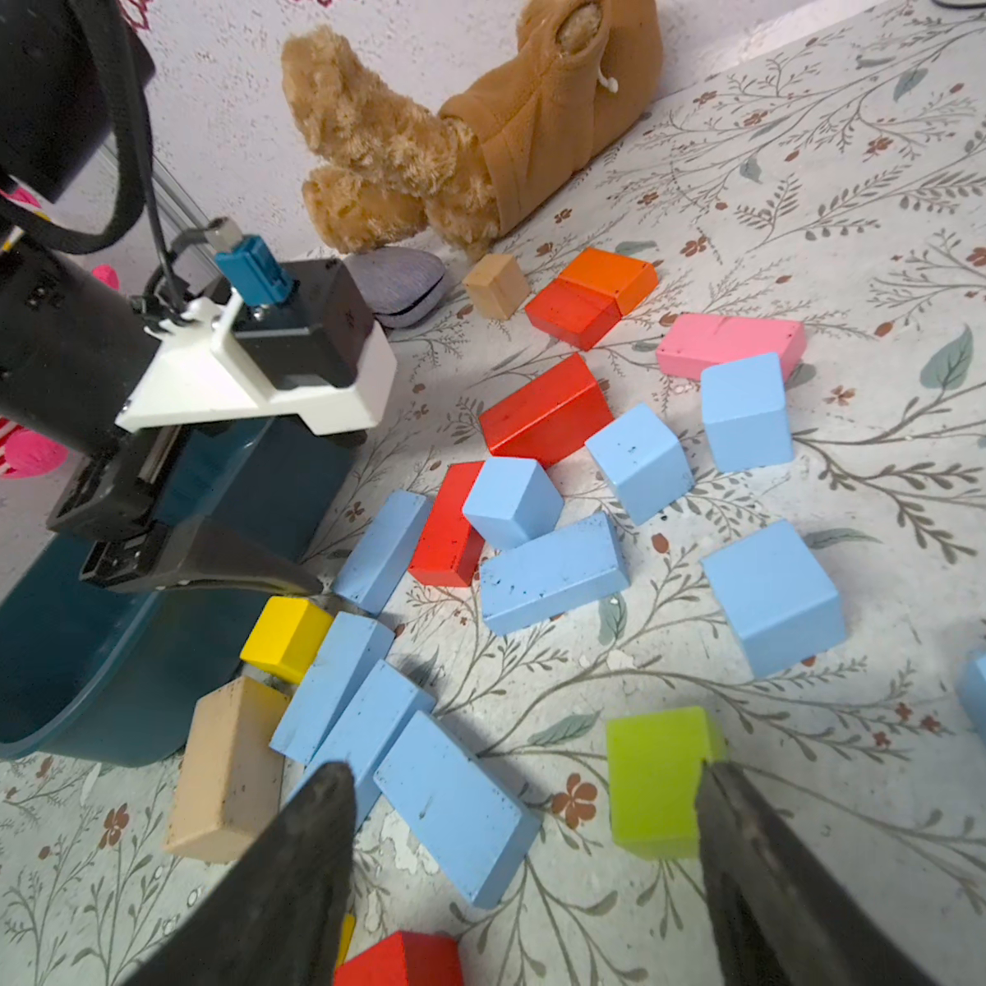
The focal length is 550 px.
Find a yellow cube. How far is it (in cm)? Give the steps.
Location: (295, 624)
Edge pixels: (257, 621), (317, 651)
Size in the image = √((317 - 257)² + (651 - 621)²) = 67 px
Physical size ≈ 3.2 cm
Depth = focal length · physical size / size in the image = 550 · 3.2 / 67 = 26.3 cm
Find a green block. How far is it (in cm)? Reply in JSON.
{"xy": [661, 744], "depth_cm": 15.4}
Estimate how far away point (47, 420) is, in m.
0.202
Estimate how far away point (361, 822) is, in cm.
21.3
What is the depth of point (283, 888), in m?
0.068
